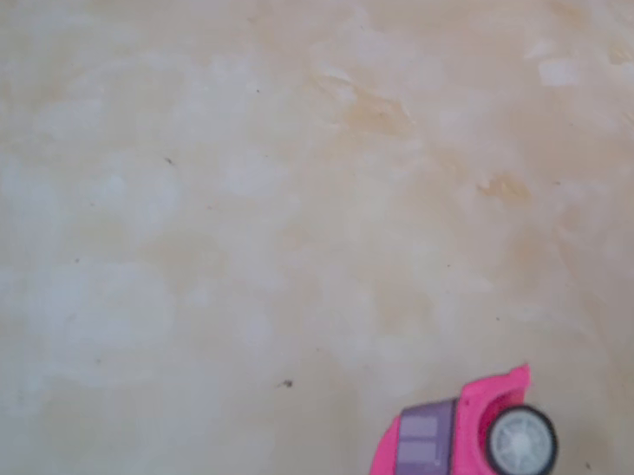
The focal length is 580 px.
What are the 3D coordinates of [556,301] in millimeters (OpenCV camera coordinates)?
(66, 16, 150)

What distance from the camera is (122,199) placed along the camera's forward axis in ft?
0.60

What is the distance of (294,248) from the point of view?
6.61 inches

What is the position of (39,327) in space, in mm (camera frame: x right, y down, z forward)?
(-65, 20, 164)

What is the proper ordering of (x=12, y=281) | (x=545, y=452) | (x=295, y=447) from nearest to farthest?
(x=545, y=452) → (x=295, y=447) → (x=12, y=281)

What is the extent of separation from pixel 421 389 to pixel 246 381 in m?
0.04

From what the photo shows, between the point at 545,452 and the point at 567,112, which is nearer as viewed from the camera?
the point at 545,452

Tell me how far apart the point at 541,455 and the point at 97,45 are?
0.19 m

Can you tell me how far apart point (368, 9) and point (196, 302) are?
0.401ft

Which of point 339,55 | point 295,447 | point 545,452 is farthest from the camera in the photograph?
point 339,55

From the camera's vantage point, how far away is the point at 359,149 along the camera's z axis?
0.604 ft

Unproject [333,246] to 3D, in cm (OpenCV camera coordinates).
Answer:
(0.6, 0.2, 16.6)

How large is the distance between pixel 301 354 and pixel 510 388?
71mm

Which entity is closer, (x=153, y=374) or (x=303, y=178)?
(x=153, y=374)

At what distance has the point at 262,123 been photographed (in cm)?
19.3

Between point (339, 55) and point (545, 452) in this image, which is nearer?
point (545, 452)

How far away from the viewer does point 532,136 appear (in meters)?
0.18

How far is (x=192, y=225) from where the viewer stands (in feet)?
0.57

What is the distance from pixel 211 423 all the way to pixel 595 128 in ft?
0.47

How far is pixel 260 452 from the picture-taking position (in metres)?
0.14

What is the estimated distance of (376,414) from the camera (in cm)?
14.1

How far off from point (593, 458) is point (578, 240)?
0.06 m

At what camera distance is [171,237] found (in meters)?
0.17
